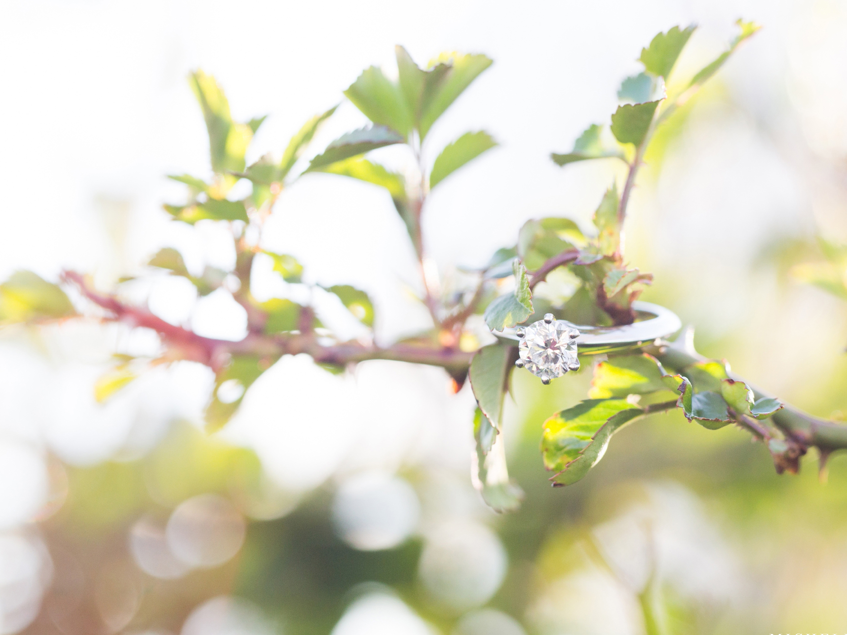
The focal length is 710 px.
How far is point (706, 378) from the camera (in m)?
0.077
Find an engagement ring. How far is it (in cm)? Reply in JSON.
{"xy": [576, 340], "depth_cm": 7.5}
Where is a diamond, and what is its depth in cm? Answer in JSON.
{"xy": [548, 350], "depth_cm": 7.8}
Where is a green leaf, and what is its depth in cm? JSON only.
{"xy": [488, 427], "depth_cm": 8.0}
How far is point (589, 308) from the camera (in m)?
0.082
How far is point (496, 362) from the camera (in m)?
0.079
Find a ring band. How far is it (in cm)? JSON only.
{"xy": [616, 334], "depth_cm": 7.5}
